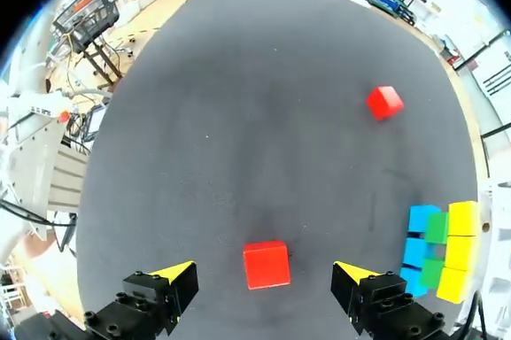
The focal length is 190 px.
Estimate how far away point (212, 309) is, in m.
0.143
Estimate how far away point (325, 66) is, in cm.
18.2
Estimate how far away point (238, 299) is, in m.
0.147
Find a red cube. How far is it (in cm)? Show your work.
Position in the image: (267, 265)
Endpoints: (245, 267), (289, 261)
Size in pixels = √((289 - 245)² + (267 - 261)²) = 44 px
Real size ≈ 3.1 cm
Distance = focal length · real size / size in pixels = 190 · 3.1 / 44 = 13.4 cm
